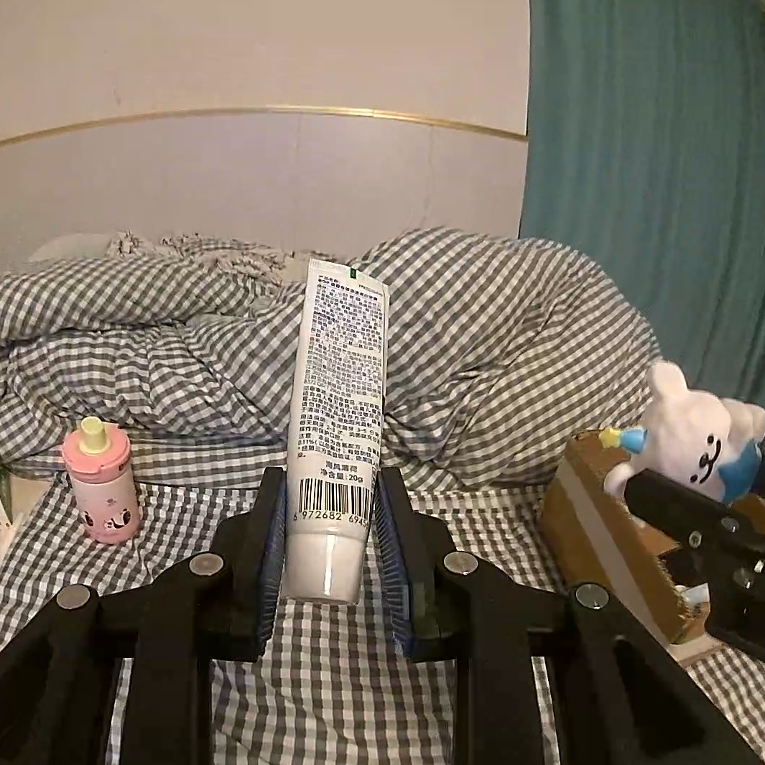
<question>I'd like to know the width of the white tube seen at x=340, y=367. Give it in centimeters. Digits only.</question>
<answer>2.7</answer>
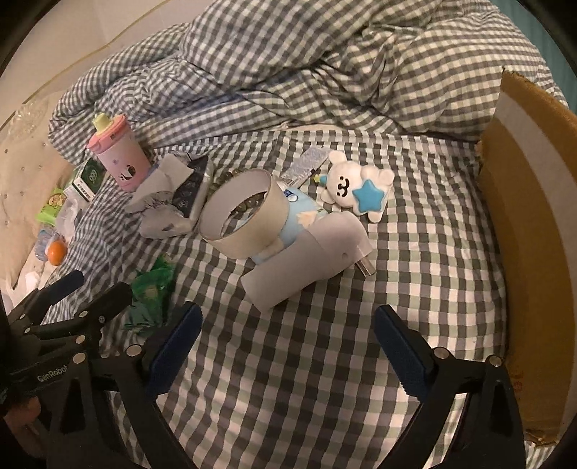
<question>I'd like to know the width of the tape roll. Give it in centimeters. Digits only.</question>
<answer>7.0</answer>
